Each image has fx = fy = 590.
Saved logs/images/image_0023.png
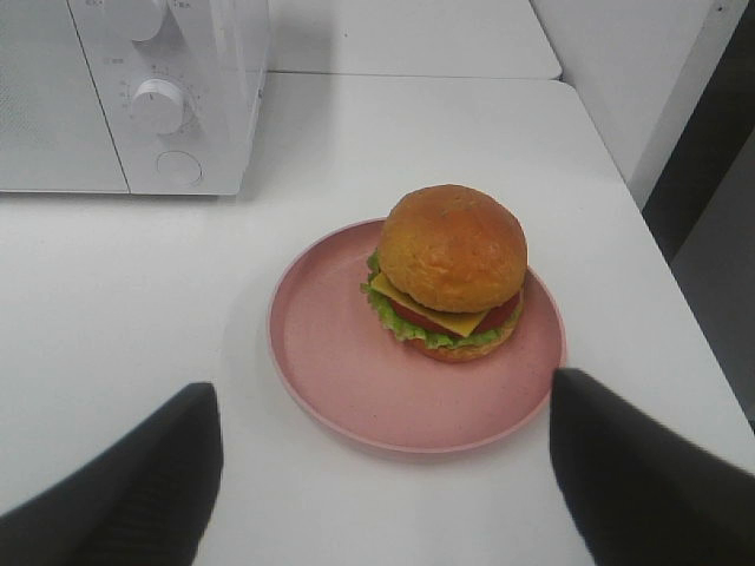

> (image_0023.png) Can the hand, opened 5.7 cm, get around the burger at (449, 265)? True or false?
False
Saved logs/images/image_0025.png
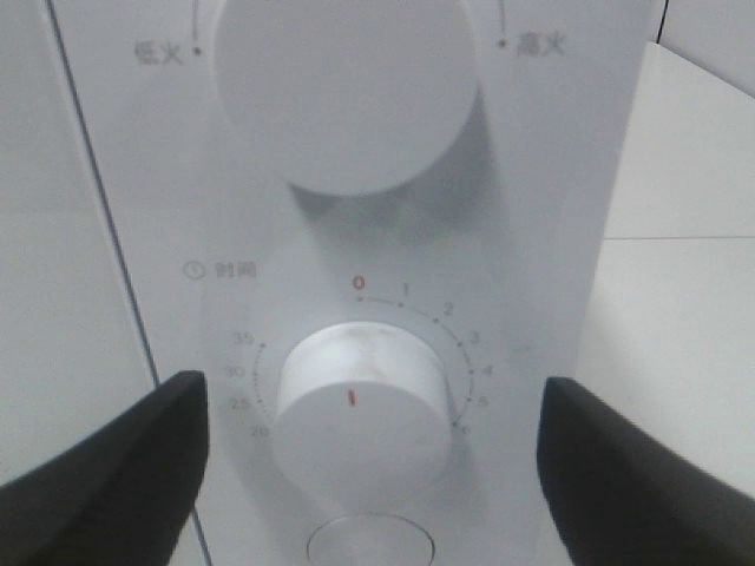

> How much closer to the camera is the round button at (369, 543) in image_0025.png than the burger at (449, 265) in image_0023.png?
18.8 cm
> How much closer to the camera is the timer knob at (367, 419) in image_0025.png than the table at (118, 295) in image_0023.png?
32.3 cm
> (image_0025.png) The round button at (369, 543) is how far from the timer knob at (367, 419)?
About 6.7 cm
